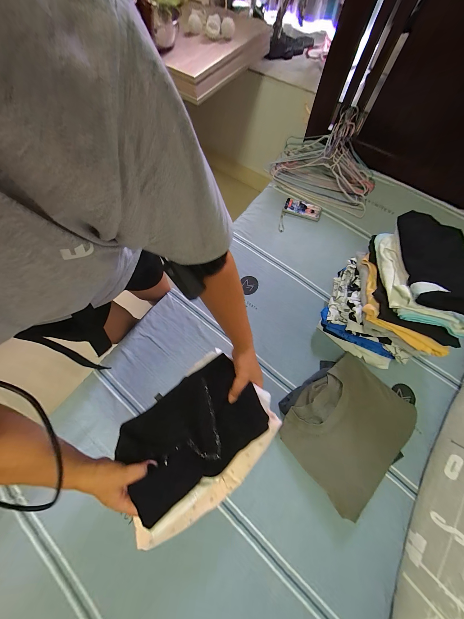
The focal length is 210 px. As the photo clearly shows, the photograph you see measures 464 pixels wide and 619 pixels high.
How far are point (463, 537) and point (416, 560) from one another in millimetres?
112

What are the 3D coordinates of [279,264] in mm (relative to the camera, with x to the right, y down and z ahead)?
(178, -170, 779)

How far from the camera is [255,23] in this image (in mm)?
924

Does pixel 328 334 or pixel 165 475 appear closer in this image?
pixel 165 475

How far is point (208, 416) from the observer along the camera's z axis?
1.334ft

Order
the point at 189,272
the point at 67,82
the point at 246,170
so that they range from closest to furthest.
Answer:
the point at 67,82
the point at 189,272
the point at 246,170

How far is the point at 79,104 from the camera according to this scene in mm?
99

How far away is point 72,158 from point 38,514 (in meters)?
0.829

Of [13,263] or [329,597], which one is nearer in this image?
[13,263]

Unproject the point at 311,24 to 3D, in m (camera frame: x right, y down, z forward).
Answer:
(0.422, -1.508, 1.091)

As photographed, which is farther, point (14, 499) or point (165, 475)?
point (14, 499)

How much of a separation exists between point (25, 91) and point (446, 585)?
0.887 meters

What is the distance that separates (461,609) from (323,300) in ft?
2.265

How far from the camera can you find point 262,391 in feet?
1.395

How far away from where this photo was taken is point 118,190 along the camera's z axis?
0.132 m

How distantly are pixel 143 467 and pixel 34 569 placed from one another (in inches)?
20.30

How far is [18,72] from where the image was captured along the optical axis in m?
0.085

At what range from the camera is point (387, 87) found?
0.753 m

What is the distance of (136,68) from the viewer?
0.351ft

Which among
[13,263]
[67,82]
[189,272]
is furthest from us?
[189,272]

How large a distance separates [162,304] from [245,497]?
60.1cm

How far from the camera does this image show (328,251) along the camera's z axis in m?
0.794

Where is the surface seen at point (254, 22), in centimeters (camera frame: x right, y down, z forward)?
(10.3, -129.5, 93.1)
